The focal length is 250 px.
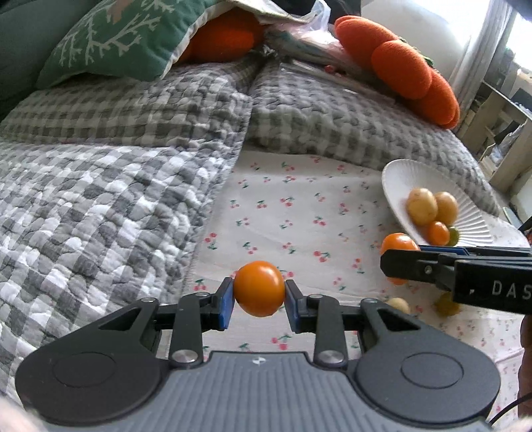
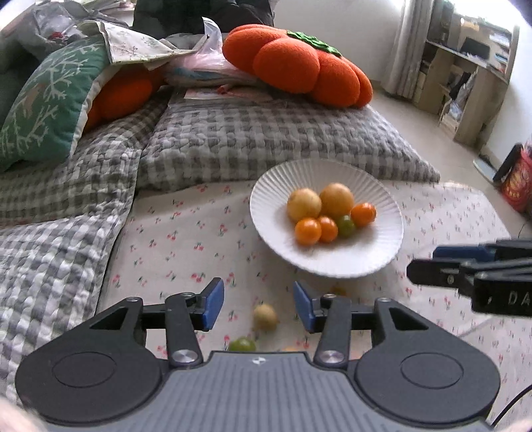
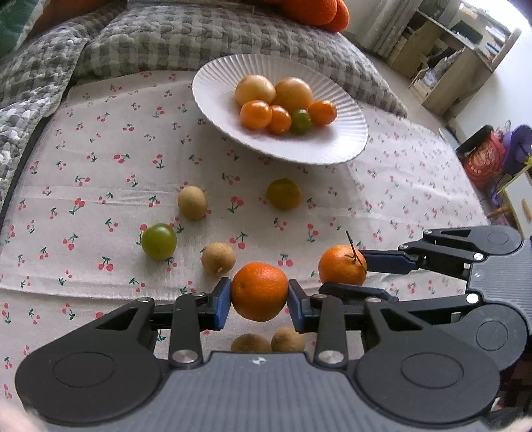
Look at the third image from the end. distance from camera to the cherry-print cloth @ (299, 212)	277 mm
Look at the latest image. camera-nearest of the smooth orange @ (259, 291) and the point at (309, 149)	the smooth orange @ (259, 291)
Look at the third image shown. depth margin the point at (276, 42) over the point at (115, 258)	127 mm
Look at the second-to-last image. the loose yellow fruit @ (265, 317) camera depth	245 mm
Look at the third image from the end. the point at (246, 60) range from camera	474 mm
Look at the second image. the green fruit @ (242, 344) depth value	223 mm
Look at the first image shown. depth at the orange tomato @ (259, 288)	137 mm
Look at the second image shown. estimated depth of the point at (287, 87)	421 mm
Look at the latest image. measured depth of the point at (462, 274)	120 mm
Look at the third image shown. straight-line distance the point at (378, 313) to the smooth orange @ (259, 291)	71 mm
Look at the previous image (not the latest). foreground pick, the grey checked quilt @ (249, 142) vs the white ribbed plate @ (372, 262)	the white ribbed plate
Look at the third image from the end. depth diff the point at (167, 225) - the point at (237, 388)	147 mm
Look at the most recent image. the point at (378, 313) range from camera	82 mm
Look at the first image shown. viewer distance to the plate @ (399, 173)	306 mm
